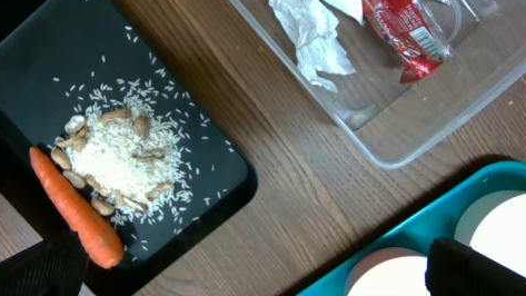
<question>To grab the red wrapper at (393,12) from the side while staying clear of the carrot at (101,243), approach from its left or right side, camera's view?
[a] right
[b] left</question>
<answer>a</answer>
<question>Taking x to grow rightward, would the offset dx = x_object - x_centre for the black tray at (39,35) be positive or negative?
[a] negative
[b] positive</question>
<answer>a</answer>
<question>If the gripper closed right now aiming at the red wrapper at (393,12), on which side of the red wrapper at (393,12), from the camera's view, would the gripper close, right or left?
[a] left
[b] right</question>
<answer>a</answer>
